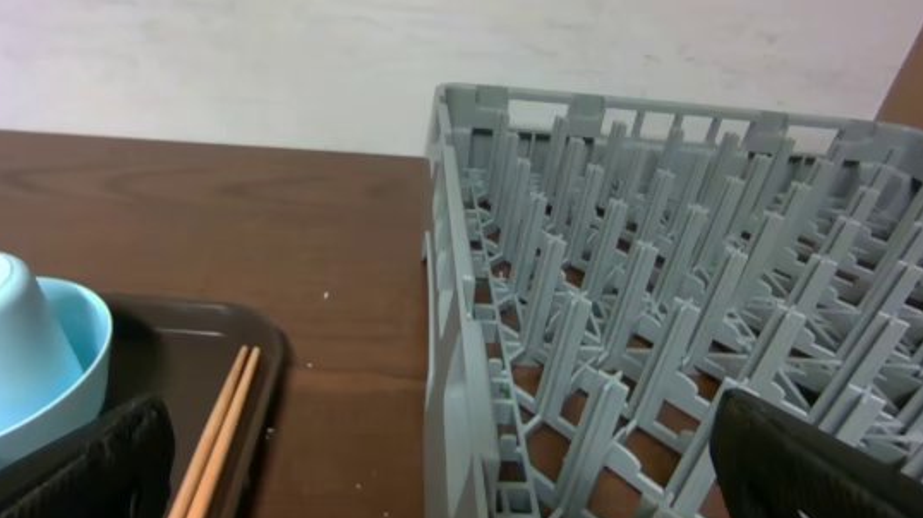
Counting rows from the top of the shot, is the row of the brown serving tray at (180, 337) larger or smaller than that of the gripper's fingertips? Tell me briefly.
The row number is smaller for the brown serving tray at (180, 337).
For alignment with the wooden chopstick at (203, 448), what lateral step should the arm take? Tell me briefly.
Around 11.0 cm to the left.
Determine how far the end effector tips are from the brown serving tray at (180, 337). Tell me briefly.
About 29.2 cm.
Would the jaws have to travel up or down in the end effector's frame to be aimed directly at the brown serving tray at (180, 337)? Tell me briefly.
You'd move down.
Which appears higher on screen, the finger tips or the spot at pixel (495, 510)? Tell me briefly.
The finger tips are higher in the frame.
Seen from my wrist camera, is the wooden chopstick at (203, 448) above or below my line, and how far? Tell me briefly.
Offset is 13.2 cm down.
